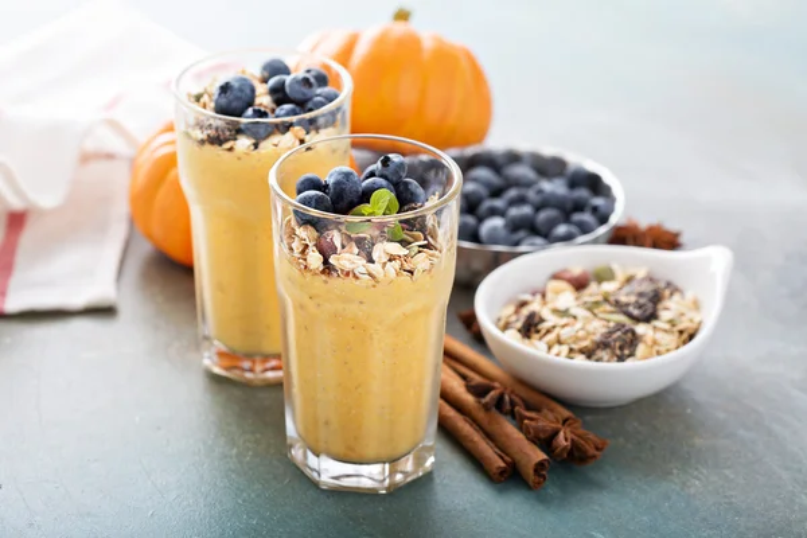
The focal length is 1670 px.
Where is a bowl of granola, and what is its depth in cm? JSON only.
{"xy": [604, 318], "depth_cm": 80.5}
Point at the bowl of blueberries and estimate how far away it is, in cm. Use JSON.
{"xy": [529, 205], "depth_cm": 91.4}
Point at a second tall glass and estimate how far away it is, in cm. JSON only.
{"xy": [365, 323], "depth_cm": 69.9}
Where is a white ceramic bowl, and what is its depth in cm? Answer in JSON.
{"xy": [597, 374], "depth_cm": 76.6}
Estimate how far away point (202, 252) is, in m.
0.805
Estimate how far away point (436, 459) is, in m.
0.767
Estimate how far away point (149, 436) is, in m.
0.776
